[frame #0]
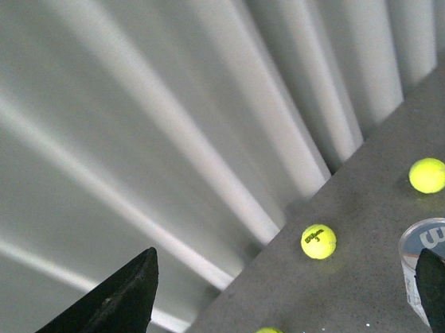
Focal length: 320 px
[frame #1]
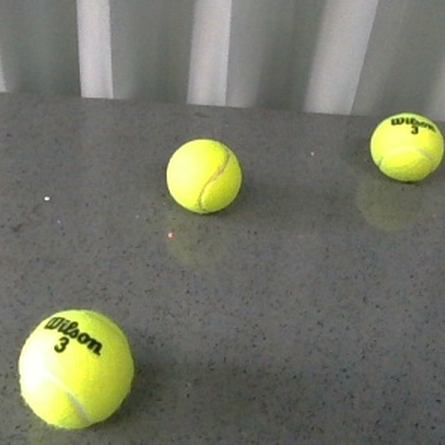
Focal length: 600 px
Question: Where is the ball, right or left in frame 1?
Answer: left

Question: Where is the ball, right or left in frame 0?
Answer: right

